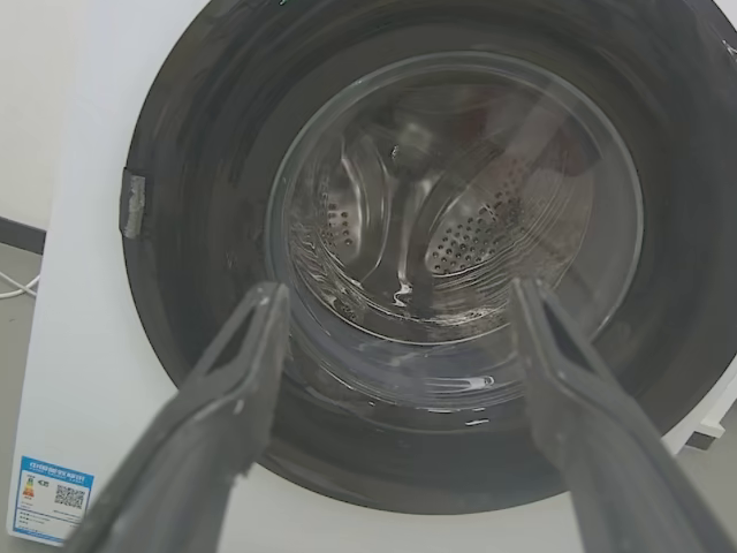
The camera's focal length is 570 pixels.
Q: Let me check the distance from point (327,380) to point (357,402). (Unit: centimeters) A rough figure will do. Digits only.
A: 3
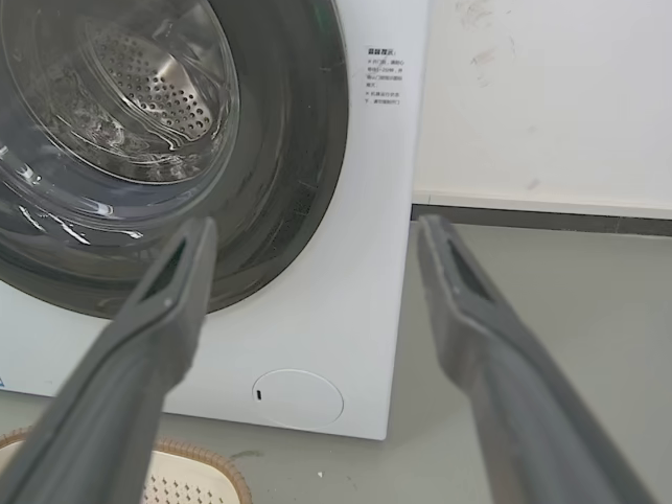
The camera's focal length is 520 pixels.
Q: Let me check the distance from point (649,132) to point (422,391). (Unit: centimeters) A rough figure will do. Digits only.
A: 68
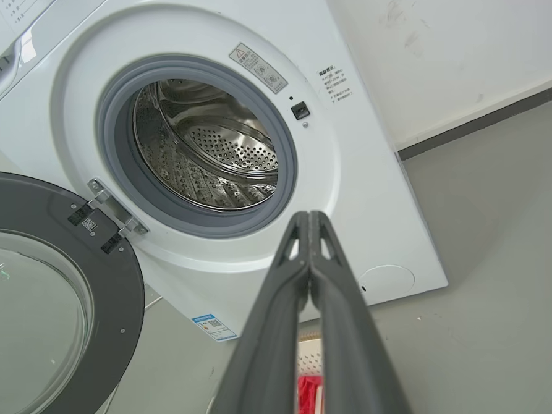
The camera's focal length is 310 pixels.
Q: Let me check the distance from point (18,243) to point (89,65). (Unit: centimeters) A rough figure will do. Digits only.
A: 30
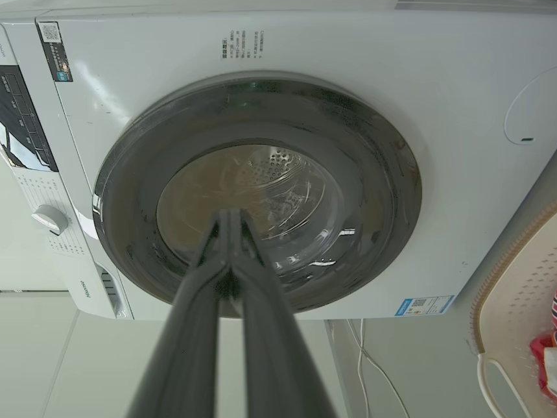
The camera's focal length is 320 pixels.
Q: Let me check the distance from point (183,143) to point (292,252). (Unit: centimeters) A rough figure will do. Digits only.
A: 33
